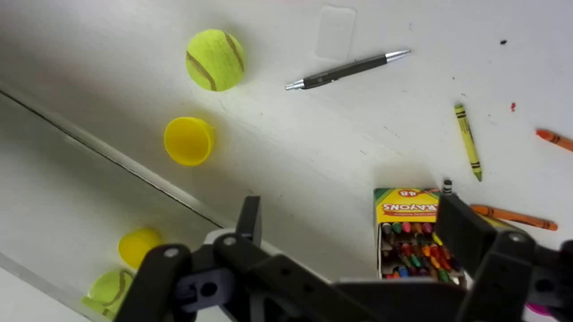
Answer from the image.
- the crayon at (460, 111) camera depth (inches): 13
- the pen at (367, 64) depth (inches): 14
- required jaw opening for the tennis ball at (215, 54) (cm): 6
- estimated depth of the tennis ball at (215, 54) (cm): 32
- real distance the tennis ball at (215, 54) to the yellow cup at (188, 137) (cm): 12
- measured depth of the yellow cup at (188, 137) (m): 0.40
